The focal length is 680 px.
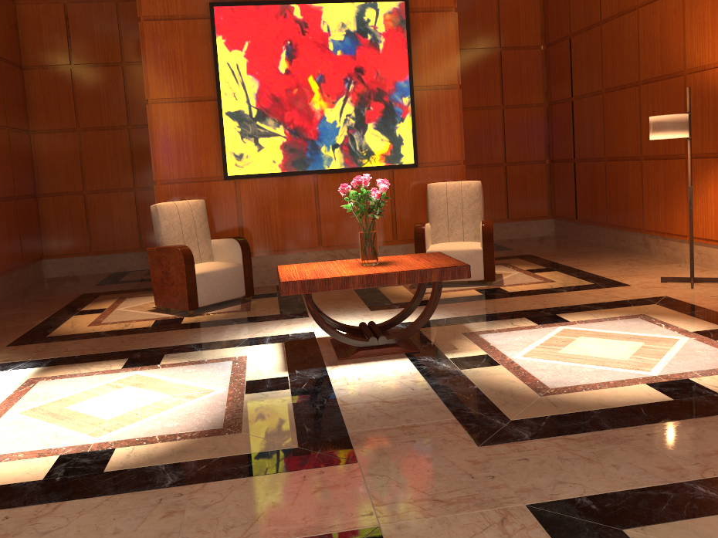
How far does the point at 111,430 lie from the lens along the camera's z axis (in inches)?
132

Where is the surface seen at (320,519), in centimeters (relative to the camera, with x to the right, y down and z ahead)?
(-13, 85, 237)

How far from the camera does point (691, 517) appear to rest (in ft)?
7.26

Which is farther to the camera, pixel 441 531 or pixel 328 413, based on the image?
pixel 328 413

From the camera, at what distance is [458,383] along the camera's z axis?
3.67 meters

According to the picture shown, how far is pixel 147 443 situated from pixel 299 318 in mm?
2445

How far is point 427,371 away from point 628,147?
489 centimetres

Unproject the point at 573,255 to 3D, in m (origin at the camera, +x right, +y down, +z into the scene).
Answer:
(2.46, -0.15, 7.80)

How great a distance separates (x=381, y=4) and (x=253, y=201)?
2388 mm

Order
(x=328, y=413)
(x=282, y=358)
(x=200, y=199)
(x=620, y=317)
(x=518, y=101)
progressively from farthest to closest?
1. (x=518, y=101)
2. (x=200, y=199)
3. (x=620, y=317)
4. (x=282, y=358)
5. (x=328, y=413)

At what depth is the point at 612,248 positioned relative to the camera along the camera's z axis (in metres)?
8.19

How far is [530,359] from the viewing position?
4.00 m

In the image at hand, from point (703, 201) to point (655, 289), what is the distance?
1.31 metres

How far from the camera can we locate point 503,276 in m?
6.77

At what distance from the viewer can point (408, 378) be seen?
3810 millimetres

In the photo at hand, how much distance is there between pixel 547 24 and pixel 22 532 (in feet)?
29.2

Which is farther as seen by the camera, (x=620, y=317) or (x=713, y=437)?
(x=620, y=317)

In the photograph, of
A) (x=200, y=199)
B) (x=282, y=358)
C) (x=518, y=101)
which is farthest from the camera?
(x=518, y=101)

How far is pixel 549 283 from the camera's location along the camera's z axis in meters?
6.25

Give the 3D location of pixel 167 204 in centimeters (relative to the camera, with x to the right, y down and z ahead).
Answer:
(-174, -59, 625)

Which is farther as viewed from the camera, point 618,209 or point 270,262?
point 618,209

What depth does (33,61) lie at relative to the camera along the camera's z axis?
27.9 ft

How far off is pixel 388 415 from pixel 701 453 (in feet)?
4.37
